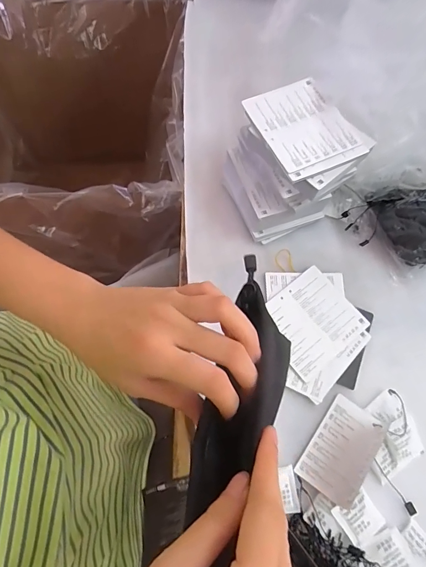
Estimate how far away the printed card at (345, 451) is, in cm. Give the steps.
Edge pixels: (365, 411), (318, 491)
Actual size ≈ 9.1 cm
Size in pixels = √((365 − 318)² + (491 − 411)²) = 93 px
Focal length ≈ 370 px
Distance from the camera = focal length × actual size ÷ size in pixels = 370 × 9.1 ÷ 93 = 36.2 cm
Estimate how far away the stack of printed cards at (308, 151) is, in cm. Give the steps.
Edge pixels: (362, 132), (255, 241)
Actual size ≈ 17.5 cm
Size in pixels = √((362 − 255)² + (241 − 132)²) = 153 px
Distance from the camera = focal length × actual size ÷ size in pixels = 370 × 17.5 ÷ 153 = 42.3 cm
